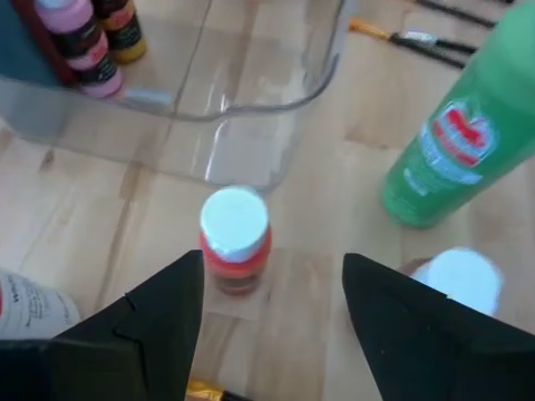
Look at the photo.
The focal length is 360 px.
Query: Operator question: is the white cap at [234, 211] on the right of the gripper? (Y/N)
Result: N
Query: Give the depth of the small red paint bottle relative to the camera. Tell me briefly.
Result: The small red paint bottle appears at a camera distance of 5 in.
